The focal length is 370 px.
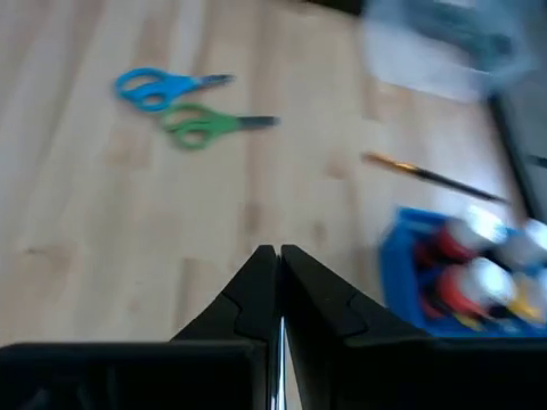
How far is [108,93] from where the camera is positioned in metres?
0.364

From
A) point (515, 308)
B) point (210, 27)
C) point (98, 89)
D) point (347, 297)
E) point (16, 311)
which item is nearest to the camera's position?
point (347, 297)

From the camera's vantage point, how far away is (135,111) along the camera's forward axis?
365mm

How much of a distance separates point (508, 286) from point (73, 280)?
325 millimetres

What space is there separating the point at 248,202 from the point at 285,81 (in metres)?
0.178

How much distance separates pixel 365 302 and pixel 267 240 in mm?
277

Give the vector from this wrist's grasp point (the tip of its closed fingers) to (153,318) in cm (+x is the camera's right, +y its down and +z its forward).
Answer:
(-9.8, 7.1, 17.6)

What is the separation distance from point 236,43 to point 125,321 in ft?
1.131

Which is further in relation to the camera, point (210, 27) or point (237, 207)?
point (210, 27)

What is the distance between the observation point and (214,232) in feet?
1.096

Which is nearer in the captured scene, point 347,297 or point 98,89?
point 347,297

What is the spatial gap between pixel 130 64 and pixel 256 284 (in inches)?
15.11

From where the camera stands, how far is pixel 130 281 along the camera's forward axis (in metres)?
0.292

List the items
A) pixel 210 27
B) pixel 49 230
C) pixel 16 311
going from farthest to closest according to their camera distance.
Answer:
1. pixel 210 27
2. pixel 49 230
3. pixel 16 311

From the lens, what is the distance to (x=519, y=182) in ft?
1.623

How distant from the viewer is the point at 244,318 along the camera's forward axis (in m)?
0.065

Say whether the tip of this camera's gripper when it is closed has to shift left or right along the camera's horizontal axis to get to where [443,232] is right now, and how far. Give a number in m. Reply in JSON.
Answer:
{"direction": "right", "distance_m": 0.139}

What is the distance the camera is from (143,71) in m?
0.386

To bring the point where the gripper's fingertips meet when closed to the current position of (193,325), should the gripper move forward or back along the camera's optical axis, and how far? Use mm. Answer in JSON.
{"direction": "back", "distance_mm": 47}

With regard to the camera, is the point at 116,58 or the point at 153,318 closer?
the point at 153,318

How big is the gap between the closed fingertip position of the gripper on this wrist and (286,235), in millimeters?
247

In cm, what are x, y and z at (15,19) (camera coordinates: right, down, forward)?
(-27.1, -19.4, 36.9)

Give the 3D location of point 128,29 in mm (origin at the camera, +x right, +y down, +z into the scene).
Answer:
(-166, -201, 411)

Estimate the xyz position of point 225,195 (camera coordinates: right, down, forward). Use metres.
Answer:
(-0.047, -0.009, 0.355)

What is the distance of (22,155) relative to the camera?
12.15 inches

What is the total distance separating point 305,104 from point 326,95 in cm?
3.6

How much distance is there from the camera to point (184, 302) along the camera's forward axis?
299mm
